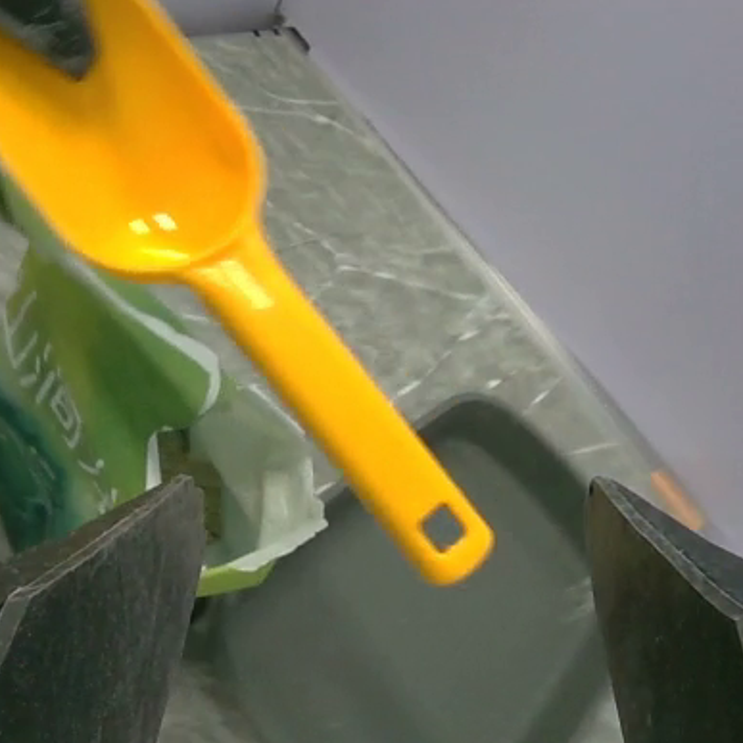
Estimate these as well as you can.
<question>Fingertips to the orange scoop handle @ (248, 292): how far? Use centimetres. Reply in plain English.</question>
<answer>Something like 7.9 centimetres.</answer>
